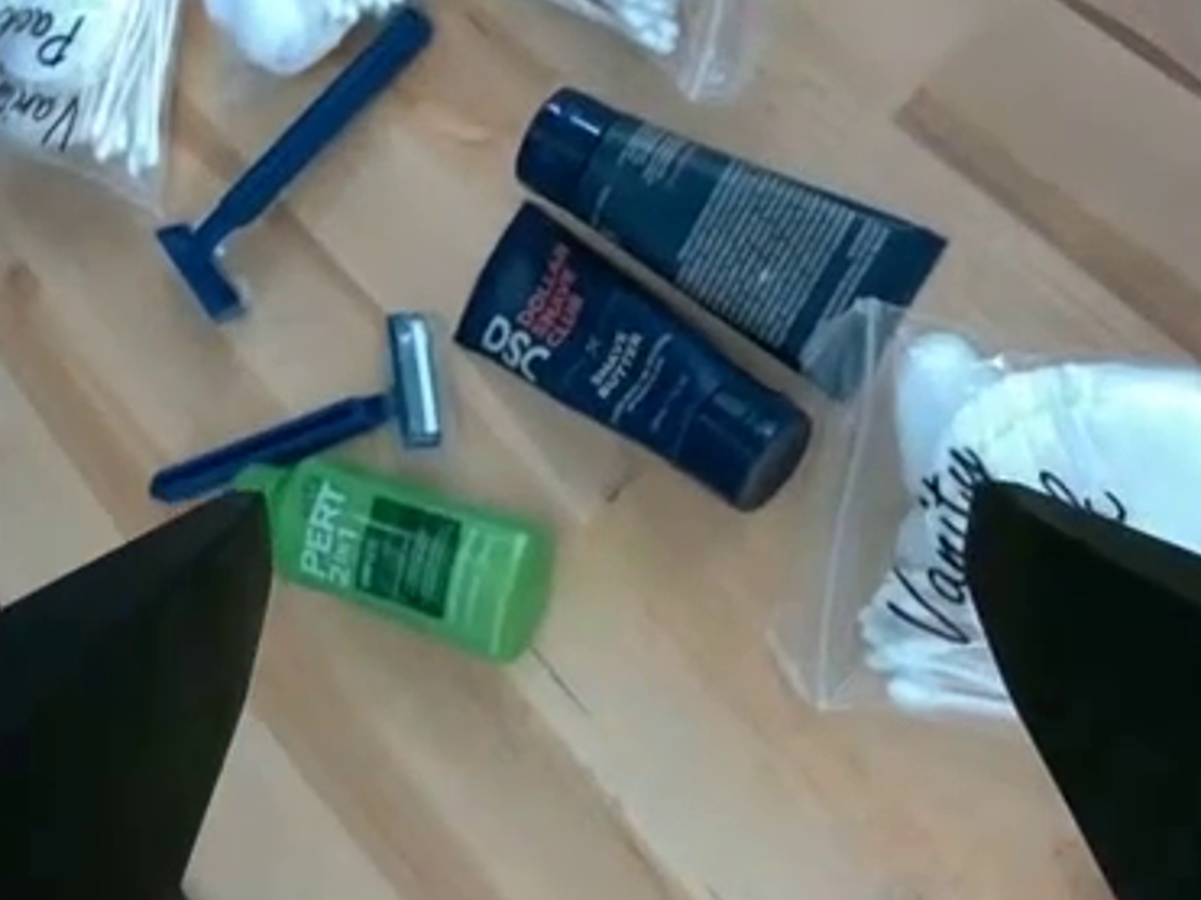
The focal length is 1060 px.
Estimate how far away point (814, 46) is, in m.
0.27
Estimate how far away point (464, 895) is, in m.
0.30
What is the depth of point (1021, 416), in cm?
22.1
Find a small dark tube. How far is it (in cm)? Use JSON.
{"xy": [564, 322], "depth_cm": 28.2}
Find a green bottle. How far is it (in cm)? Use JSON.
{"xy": [435, 561], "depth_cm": 27.5}
